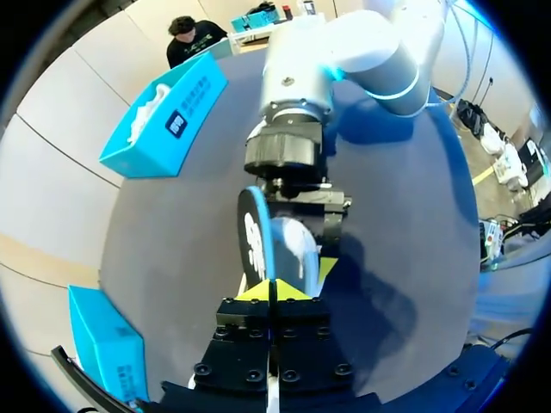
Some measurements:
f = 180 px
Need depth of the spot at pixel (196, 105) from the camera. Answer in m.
0.386 m
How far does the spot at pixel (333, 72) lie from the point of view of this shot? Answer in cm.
18.1 cm
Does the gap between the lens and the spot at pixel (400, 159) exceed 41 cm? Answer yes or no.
no
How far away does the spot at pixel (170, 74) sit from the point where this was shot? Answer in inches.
16.7 in
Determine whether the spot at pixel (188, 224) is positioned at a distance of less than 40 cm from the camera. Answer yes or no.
yes
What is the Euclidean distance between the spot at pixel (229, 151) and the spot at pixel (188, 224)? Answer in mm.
169 mm
